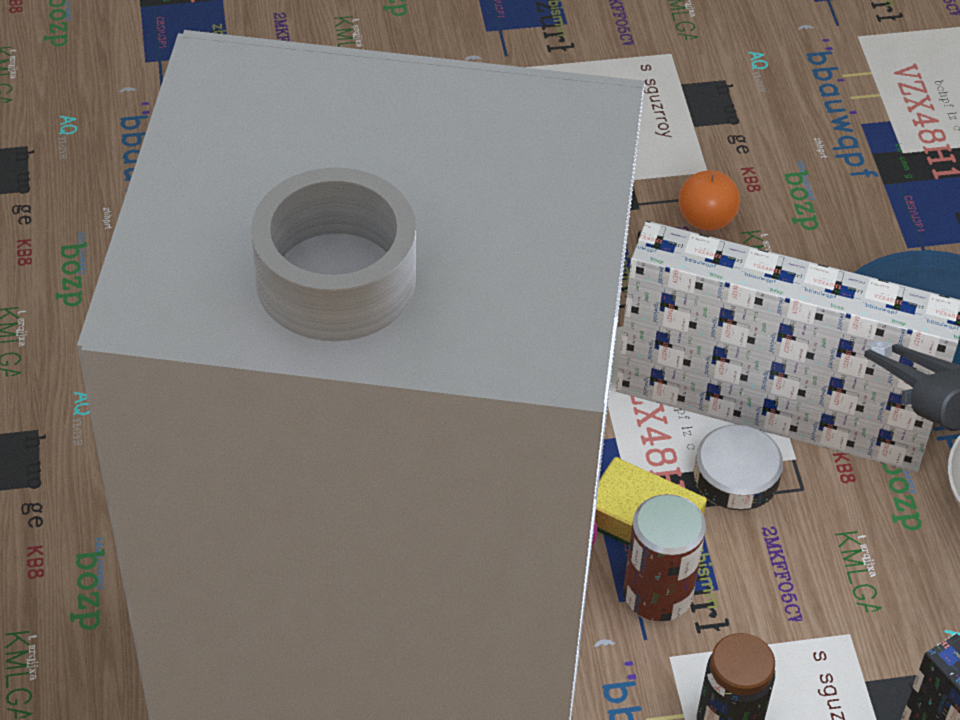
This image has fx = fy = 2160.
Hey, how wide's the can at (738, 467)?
0.3 ft.
